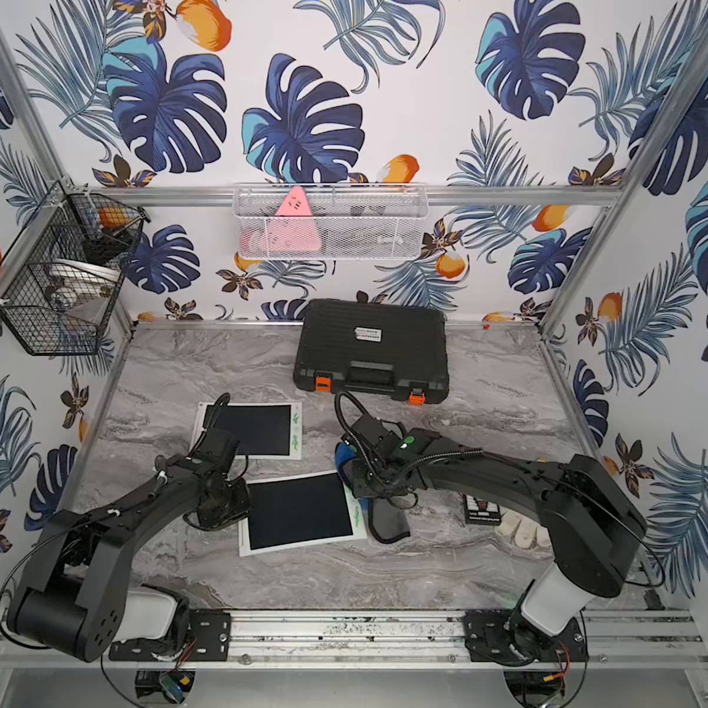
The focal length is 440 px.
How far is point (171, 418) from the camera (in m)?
1.058
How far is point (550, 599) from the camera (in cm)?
58.5
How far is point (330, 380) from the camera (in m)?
1.046
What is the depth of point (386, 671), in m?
0.739
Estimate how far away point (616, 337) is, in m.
0.992
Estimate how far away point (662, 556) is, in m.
0.857
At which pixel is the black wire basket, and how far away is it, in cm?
(58, 292), 84.7 cm
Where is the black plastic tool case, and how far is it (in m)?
(359, 347), 1.109 m
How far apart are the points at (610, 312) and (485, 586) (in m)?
0.669
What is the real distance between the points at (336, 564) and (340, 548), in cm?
3.1
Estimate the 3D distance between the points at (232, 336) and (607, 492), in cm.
94.6
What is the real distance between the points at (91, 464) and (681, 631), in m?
1.199
